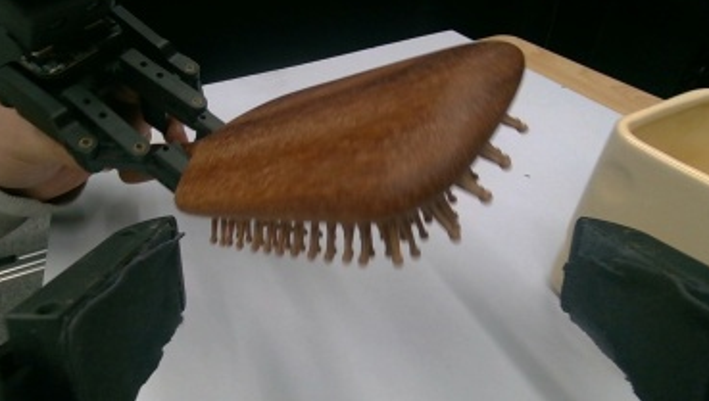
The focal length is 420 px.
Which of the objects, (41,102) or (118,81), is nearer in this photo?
(41,102)

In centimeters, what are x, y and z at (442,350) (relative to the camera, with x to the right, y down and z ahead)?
(4.8, 8.1, 22.7)

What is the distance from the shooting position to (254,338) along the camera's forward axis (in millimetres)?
233

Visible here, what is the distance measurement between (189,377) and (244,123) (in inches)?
5.58

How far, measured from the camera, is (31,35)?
0.176 meters

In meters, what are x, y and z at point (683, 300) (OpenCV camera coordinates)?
(0.050, 0.015, 0.065)

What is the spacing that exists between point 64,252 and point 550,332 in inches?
12.56

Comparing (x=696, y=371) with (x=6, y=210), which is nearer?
(x=696, y=371)

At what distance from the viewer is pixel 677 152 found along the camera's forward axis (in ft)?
0.716

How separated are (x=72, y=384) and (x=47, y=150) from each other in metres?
0.204

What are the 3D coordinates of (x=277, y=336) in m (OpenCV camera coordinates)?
(-0.043, 0.077, 0.233)

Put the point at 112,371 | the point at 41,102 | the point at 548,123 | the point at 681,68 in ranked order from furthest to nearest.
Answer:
the point at 681,68
the point at 548,123
the point at 41,102
the point at 112,371

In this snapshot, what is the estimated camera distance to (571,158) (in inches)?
14.06

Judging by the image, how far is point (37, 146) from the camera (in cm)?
21.0

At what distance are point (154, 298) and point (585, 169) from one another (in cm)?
35.3

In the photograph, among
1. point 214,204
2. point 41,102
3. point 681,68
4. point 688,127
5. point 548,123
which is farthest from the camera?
point 681,68

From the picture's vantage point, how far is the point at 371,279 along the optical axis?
0.866 feet

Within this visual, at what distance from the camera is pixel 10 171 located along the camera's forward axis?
228mm

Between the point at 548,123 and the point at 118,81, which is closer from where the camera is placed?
the point at 118,81

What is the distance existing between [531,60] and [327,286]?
1.463 ft

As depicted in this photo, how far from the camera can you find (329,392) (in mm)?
210

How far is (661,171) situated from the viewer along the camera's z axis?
167mm

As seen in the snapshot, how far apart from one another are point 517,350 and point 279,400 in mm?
128
